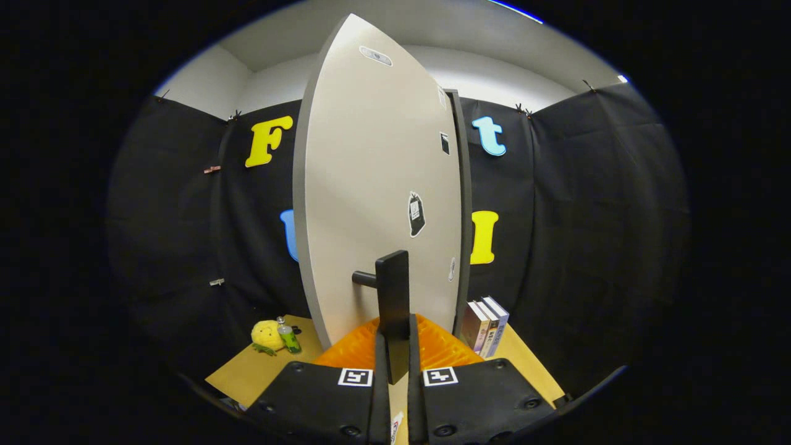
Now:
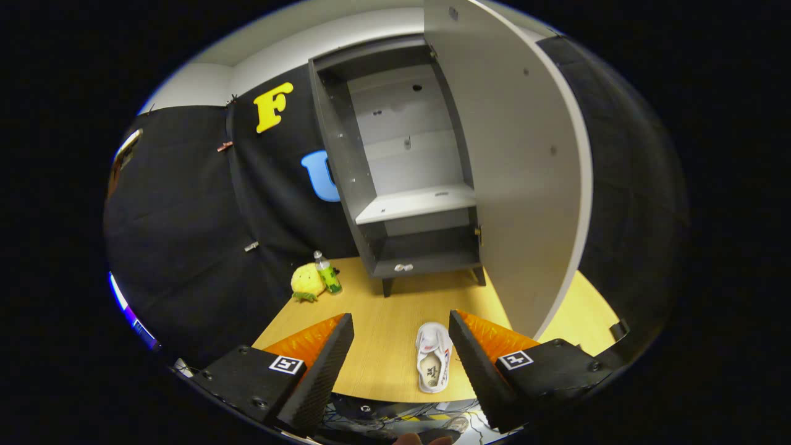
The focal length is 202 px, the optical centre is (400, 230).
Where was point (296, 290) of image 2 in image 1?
[256, 341]
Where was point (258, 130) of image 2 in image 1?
[247, 164]
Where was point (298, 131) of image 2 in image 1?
[283, 181]
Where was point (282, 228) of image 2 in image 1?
[250, 274]
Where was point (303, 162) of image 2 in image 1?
[281, 216]
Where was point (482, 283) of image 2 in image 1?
hidden
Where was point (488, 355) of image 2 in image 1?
on the gripper
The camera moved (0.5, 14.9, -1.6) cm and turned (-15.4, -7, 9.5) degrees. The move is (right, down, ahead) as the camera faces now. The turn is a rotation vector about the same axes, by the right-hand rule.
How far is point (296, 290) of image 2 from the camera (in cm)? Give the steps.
Same point in image 1: (256, 341)
Lens distortion: too large to triangulate
Depth: about 71.8 cm
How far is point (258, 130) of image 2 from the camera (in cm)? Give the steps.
Same point in image 1: (247, 164)
Lens distortion: too large to triangulate
Depth: about 72.8 cm
